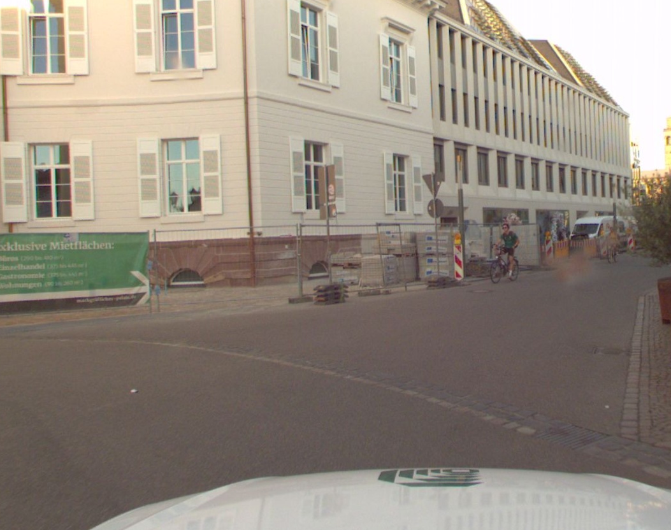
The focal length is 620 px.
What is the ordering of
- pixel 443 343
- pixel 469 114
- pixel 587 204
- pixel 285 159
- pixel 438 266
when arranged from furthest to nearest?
1. pixel 587 204
2. pixel 469 114
3. pixel 285 159
4. pixel 438 266
5. pixel 443 343

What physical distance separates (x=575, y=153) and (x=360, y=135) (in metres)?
28.0

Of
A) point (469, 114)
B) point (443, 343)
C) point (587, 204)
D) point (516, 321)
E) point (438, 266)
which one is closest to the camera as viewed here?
point (443, 343)

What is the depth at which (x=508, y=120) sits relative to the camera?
38110 mm

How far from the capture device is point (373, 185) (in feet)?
86.9

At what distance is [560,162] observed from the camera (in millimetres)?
44350

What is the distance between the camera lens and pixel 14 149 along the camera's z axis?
2281cm

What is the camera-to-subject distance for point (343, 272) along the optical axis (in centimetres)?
2085

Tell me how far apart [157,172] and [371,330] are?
14.5 meters

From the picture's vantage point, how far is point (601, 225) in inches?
1527

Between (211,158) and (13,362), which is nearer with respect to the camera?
(13,362)

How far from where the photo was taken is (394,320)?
11.6 metres

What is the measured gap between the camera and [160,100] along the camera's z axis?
73.5ft

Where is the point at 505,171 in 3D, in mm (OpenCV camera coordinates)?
(11025, -5856, 38042)

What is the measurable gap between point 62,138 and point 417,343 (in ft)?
59.8

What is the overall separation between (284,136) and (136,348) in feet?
46.5

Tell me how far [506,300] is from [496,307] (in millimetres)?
1211

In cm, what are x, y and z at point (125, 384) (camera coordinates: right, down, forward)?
(-221, 126, 718)

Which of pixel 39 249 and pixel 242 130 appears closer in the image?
pixel 39 249

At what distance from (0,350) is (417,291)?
9936 millimetres

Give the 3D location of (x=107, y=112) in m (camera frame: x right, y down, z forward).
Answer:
(-7.75, -5.31, 22.71)

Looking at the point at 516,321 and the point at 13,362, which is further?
the point at 516,321

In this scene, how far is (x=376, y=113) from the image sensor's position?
1053 inches
